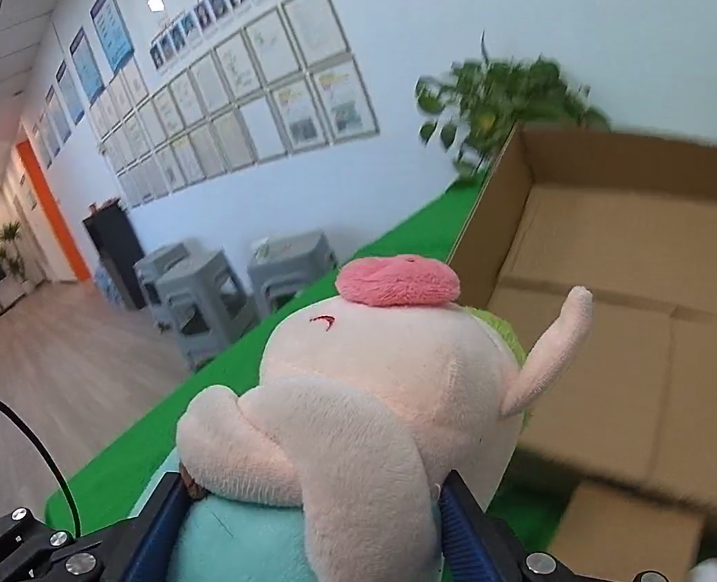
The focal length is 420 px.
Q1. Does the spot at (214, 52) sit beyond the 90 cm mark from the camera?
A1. yes

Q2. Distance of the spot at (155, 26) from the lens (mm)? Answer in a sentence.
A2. From the viewpoint of this photo, the spot at (155, 26) is 1849 mm away.

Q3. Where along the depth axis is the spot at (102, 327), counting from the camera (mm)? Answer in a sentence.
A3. The camera is separated from the spot at (102, 327) by 3308 mm.

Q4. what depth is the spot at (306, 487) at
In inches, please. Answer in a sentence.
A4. Along the camera's viewing axis, the spot at (306, 487) is 3.2 in out.

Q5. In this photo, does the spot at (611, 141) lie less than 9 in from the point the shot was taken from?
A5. no

